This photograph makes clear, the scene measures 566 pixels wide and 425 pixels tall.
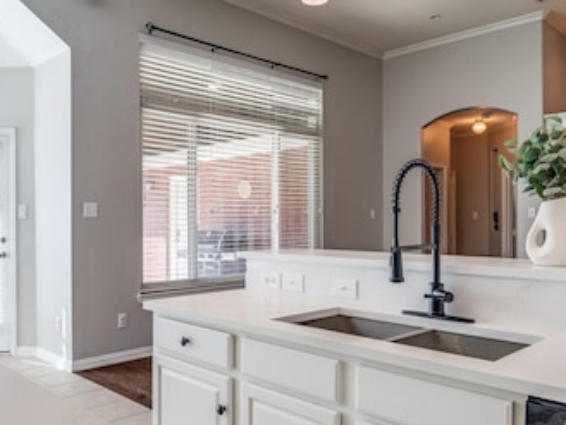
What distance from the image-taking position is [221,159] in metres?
5.01

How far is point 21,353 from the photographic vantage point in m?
4.24

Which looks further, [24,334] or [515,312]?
[24,334]

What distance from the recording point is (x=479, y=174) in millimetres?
9044

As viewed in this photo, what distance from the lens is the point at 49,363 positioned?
4.03m

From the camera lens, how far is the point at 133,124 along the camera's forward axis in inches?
165

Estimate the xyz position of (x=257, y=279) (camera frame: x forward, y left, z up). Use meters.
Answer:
(2.60, 0.14, -0.33)

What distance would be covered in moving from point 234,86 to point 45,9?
6.53ft

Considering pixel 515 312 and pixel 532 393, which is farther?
pixel 515 312

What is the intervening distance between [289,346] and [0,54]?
405cm

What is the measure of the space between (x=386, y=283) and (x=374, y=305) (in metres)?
0.10

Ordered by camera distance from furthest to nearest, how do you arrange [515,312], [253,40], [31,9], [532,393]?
1. [253,40]
2. [31,9]
3. [515,312]
4. [532,393]

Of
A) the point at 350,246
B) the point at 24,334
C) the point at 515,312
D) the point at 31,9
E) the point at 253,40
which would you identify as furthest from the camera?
the point at 350,246

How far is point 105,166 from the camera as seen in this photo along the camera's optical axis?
399cm

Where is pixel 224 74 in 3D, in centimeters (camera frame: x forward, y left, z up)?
(506, 59, 134)

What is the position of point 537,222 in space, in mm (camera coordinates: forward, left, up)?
(1925, -855, -36)

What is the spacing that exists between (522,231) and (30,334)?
16.8 ft

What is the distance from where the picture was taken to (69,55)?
12.4 feet

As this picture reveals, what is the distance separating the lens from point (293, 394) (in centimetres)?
161

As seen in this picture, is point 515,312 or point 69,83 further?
point 69,83

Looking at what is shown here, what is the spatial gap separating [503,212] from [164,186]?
19.8 feet

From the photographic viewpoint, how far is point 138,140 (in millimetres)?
4237

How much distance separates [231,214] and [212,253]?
17.6 inches
